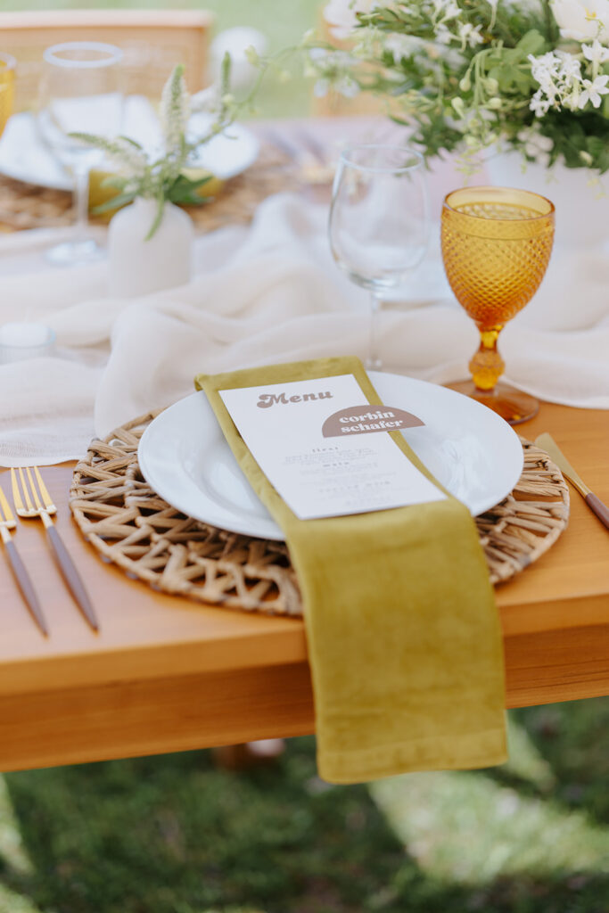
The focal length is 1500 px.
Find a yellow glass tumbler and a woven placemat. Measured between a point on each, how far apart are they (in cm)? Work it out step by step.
Yellow glass tumbler: pixel (496, 276), depth ≈ 118.4 cm
Woven placemat: pixel (267, 562), depth ≈ 98.5 cm
Offset across the image ≈ 27.5 cm
Depth offset = 118.4 − 98.5 = 19.9 cm
Straight-line distance = √(offset across the image² + depth offset²) = √(27.5² + 19.9²) = 33.9 cm
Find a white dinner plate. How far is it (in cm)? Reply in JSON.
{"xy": [234, 503], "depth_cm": 102.1}
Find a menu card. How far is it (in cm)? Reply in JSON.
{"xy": [329, 448], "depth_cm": 105.8}
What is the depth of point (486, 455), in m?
1.072
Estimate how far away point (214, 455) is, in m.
1.071
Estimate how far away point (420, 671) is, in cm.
93.4
